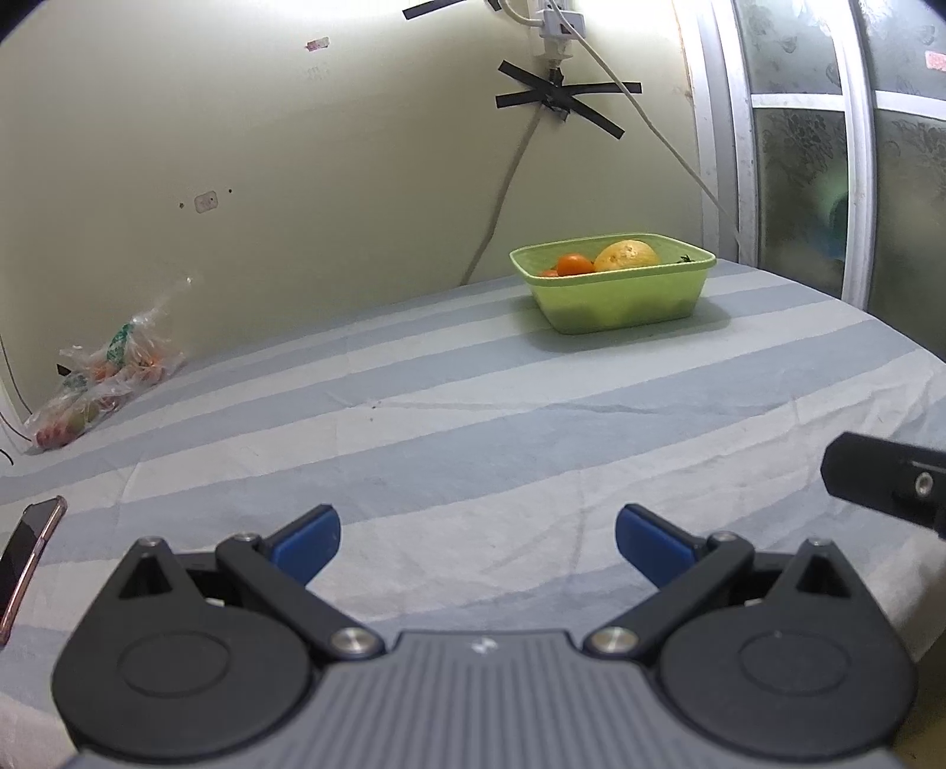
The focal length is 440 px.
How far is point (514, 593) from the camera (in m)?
0.164
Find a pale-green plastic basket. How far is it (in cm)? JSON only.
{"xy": [661, 292], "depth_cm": 32.9}
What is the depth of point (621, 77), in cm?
49.1
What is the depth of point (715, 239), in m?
0.620
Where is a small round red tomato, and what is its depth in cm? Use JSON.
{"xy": [573, 262], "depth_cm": 36.2}
